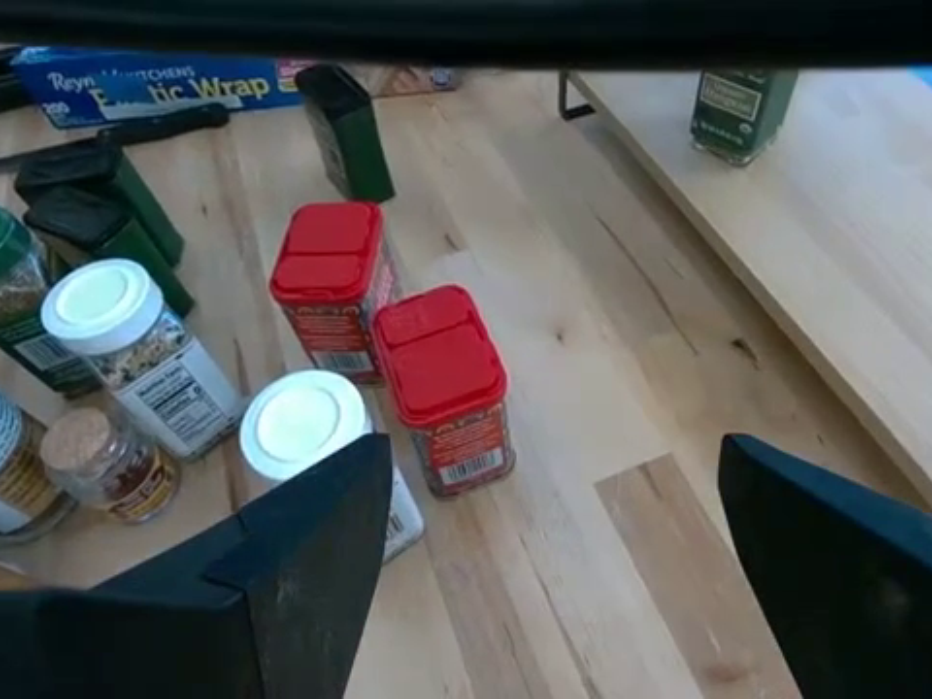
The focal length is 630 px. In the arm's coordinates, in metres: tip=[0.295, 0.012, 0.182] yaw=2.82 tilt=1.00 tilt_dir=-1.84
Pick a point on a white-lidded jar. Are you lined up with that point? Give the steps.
White-lidded jar: at (307, 416)
Where the gripper would land if lowered vertically: (561, 669)
Offset right in the picture ~ -0.085 m
Offset up in the picture ~ 0.063 m
Picture right, in the arm's axes = (cos(yaw), sin(yaw)) = (cos(2.82), sin(2.82)) = (-0.949, 0.316)
Picture up, in the arm's axes = (-sin(yaw), cos(yaw)) = (-0.316, -0.949)
Move = offset right * picture right + offset up * picture up = -0.085 * (-0.949, 0.316) + 0.063 * (-0.316, -0.949) = (0.061, -0.087) m
New position = tip + move = (0.295, 0.012) + (0.061, -0.087) = (0.356, -0.075) m
Length of the move = sqrt(0.061**2 + (-0.087)**2) = 0.106 m
Lined up (within 0.02 m)? 0.106 >= 0.02, so no
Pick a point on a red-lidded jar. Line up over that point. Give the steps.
Red-lidded jar: at (441, 362)
Where the gripper would land if lowered vertically: (561, 669)
Offset right in the picture ~ -0.044 m
Offset up in the picture ~ 0.102 m
Picture right, in the arm's axes = (cos(yaw), sin(yaw)) = (cos(2.82), sin(2.82)) = (-0.949, 0.316)
Picture up, in the arm's axes = (-sin(yaw), cos(yaw)) = (-0.316, -0.949)
Move = offset right * picture right + offset up * picture up = -0.044 * (-0.949, 0.316) + 0.102 * (-0.316, -0.949) = (0.010, -0.111) m
New position = tip + move = (0.295, 0.012) + (0.010, -0.111) = (0.305, -0.099) m
Length of the move = sqrt(0.010**2 + (-0.111)**2) = 0.111 m
Lined up before the move (within 0.02 m)? 0.111 >= 0.02, so no
